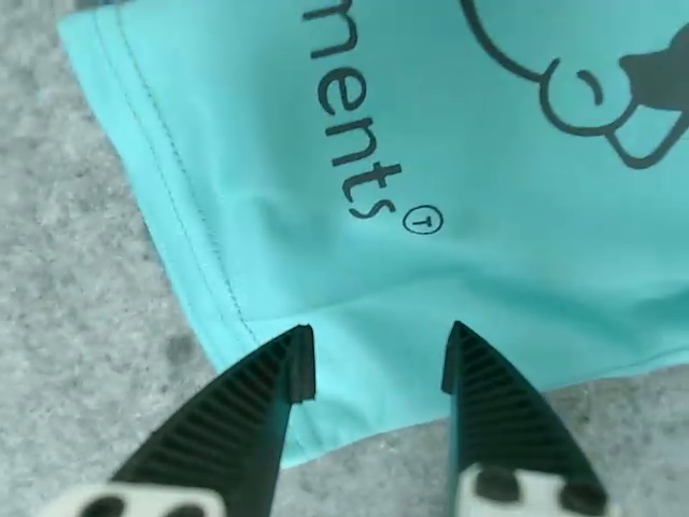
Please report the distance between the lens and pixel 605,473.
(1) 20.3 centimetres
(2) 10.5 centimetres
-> (1)
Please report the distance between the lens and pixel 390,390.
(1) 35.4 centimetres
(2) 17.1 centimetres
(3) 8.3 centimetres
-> (2)
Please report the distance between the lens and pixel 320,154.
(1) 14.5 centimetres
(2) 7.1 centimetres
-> (1)
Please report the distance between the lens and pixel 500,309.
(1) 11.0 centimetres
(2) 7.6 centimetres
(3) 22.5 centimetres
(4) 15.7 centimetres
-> (4)
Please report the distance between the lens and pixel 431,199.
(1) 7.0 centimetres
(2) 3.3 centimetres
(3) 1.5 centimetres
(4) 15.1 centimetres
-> (4)
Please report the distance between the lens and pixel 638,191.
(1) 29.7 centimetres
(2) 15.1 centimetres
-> (2)
